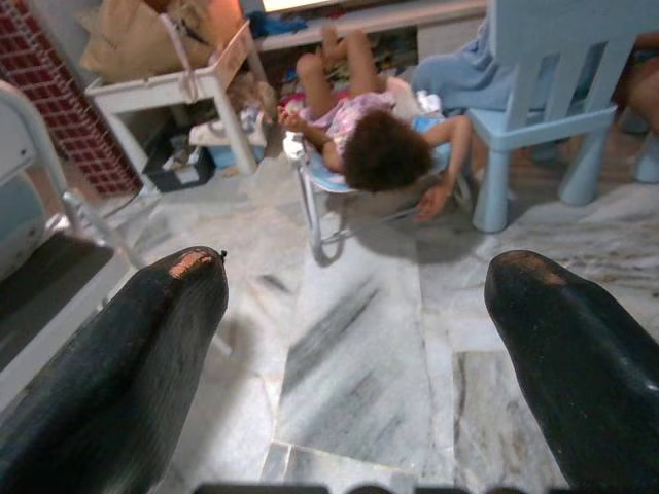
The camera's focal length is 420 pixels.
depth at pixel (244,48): 155 centimetres.
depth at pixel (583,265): 97 centimetres.
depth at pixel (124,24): 120 centimetres.
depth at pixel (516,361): 9 centimetres.
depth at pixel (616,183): 114 centimetres.
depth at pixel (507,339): 10 centimetres.
